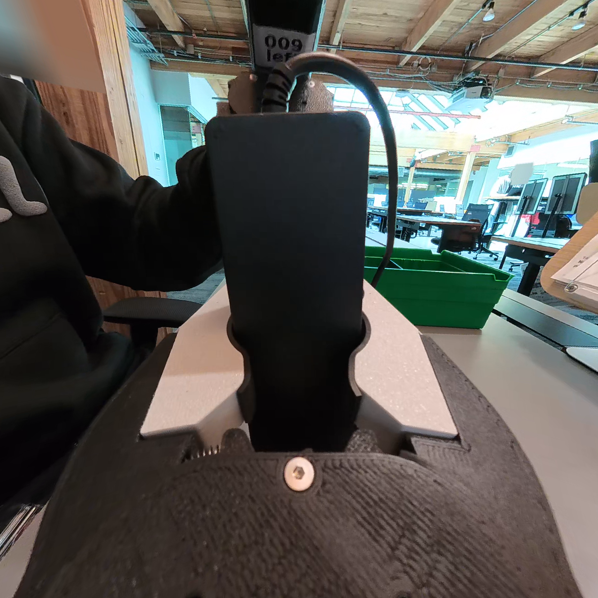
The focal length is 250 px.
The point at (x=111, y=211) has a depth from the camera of 329 millimetres.
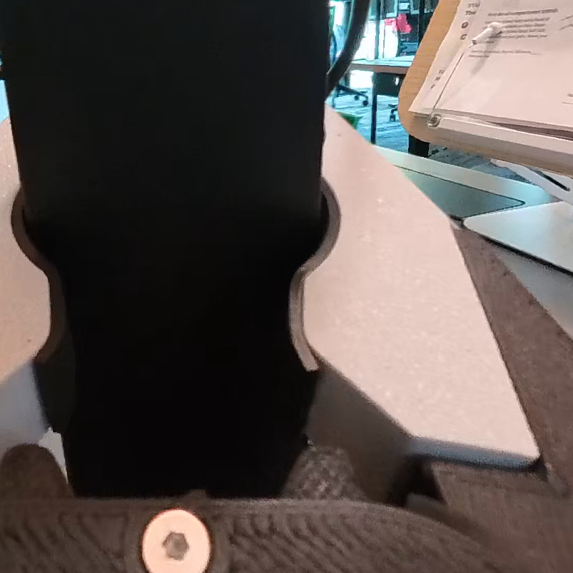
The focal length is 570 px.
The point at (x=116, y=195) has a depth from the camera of 82 millimetres.
